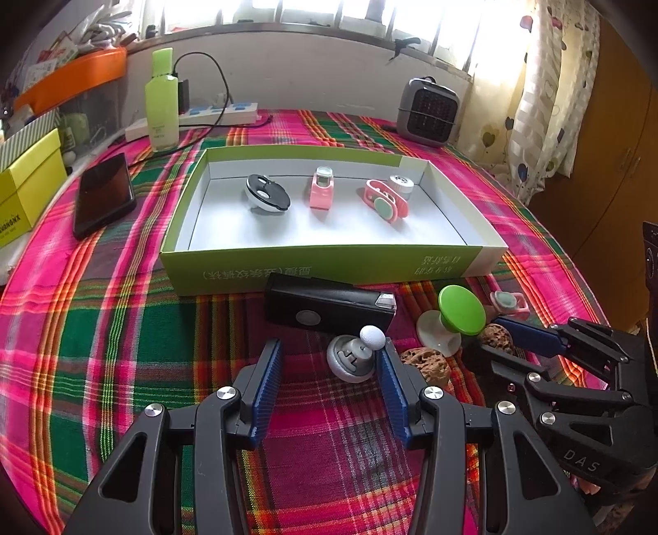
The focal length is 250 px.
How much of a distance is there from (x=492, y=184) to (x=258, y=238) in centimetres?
42.4

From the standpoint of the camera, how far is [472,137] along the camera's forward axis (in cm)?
59.2

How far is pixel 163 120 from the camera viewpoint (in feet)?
0.77

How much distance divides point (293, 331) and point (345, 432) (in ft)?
0.20

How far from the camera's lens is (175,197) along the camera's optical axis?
7.82 inches

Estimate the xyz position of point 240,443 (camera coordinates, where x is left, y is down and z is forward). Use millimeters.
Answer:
(27, 51, 63)

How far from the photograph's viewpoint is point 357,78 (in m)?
0.49

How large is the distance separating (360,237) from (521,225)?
0.916 ft

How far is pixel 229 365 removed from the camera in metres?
0.12

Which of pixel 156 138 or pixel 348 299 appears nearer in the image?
pixel 348 299

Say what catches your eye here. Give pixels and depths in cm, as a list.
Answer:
- green box (329,270): 14.1 cm
- white ball (372,337): 10.8 cm
- black flashlight (326,307): 12.2 cm

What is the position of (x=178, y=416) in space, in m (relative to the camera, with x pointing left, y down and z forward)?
(0.051, 0.046, 0.066)

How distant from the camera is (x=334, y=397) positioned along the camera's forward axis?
116 mm

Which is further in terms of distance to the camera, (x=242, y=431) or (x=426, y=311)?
(x=426, y=311)

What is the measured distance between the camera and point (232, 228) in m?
0.18

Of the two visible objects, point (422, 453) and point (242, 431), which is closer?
point (242, 431)

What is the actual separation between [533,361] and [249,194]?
255mm

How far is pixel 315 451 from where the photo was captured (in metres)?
0.10
